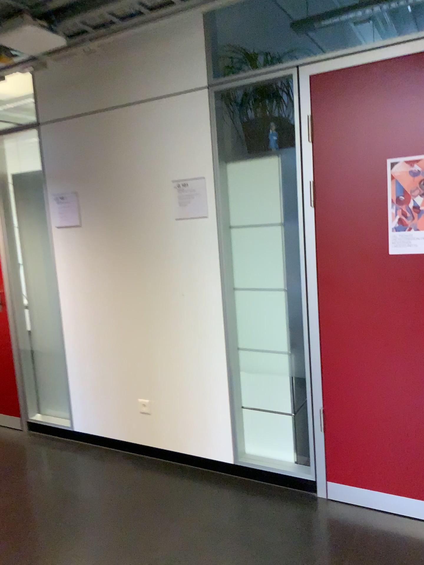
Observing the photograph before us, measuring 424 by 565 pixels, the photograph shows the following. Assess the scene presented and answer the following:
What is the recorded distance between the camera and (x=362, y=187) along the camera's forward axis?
7.02ft

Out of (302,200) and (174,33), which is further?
(174,33)

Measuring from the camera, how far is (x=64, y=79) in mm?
2887

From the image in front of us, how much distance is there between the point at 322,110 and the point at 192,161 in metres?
0.73

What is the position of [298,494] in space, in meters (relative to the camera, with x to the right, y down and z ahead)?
(0.46, 1.15, 2.47)

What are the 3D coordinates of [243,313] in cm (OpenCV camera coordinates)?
(18, 21, 266)

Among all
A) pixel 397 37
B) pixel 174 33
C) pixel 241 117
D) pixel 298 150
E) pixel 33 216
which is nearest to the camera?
pixel 397 37

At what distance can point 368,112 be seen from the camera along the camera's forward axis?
2.08 metres

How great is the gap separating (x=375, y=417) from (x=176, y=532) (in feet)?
3.59

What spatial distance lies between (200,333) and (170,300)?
27 centimetres

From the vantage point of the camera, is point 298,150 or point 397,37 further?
point 298,150

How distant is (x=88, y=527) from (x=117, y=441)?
0.79m

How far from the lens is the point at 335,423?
7.75 ft

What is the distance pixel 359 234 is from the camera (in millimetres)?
2174

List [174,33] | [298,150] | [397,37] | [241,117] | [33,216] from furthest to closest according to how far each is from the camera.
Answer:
[33,216]
[241,117]
[174,33]
[298,150]
[397,37]

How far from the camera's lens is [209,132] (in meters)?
2.46

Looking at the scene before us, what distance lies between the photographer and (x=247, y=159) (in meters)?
2.60

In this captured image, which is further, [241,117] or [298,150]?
[241,117]

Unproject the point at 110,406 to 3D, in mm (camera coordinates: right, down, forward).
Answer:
(-661, 853, 3094)

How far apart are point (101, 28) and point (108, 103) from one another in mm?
707

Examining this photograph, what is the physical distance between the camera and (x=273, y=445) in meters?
2.67

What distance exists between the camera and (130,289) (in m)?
2.87

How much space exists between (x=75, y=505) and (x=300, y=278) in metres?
1.69
